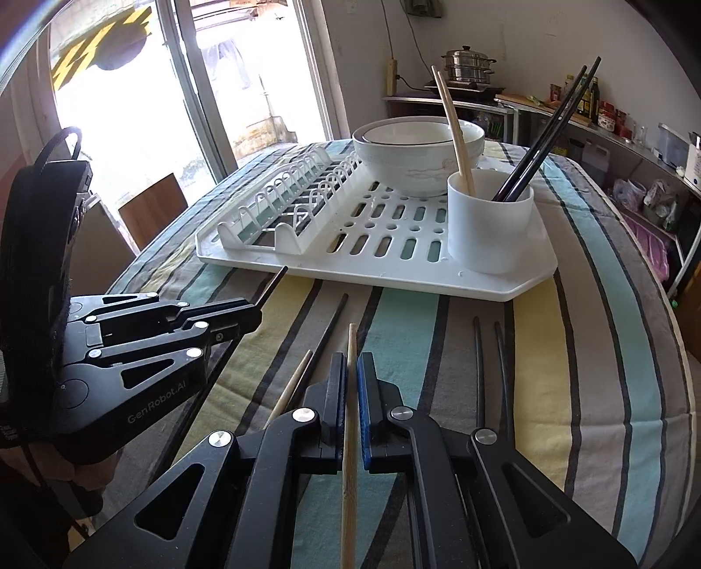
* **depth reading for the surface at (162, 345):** 101 mm
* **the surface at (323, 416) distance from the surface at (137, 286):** 364 mm
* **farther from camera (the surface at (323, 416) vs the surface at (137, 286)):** the surface at (137, 286)
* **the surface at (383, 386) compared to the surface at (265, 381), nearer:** the surface at (383, 386)
